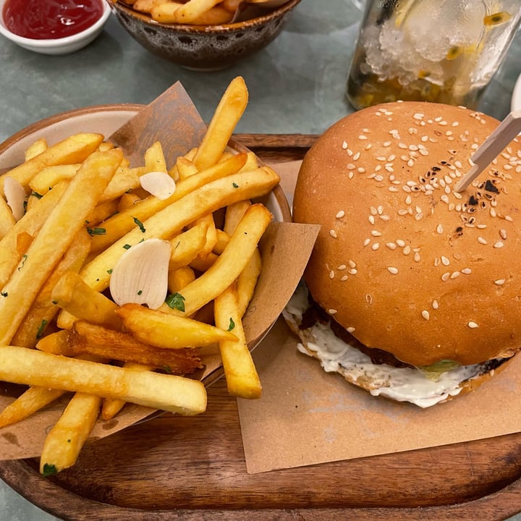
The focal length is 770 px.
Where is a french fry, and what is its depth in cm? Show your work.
Position in the image: (181, 217)
Edge pixels: (80, 273), (270, 168)
Size in the image = sqrt((270 - 80)**2 + (273 - 168)**2) = 217 px
Physical size ~ 8.6 cm
Distance = focal length * physical size / size in the image = 770 * 8.6 / 217 = 30.5 cm
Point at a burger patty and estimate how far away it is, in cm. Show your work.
Position in the image: (355, 343)
Edge pixels: (302, 320), (498, 366)
Size in the image = sqrt((498 - 302)**2 + (366 - 320)**2) = 201 px
Physical size ~ 9.2 cm
Distance = focal length * physical size / size in the image = 770 * 9.2 / 201 = 35.2 cm
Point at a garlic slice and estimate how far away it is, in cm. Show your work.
Position in the image: (142, 274)
Edge pixels: (121, 305), (162, 240)
Size in the image = sqrt((162 - 121)**2 + (305 - 240)**2) = 77 px
Physical size ~ 2.9 cm
Distance = focal length * physical size / size in the image = 770 * 2.9 / 77 = 29.0 cm
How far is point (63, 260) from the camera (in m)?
0.293
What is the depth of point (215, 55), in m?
0.410
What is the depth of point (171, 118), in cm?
36.2
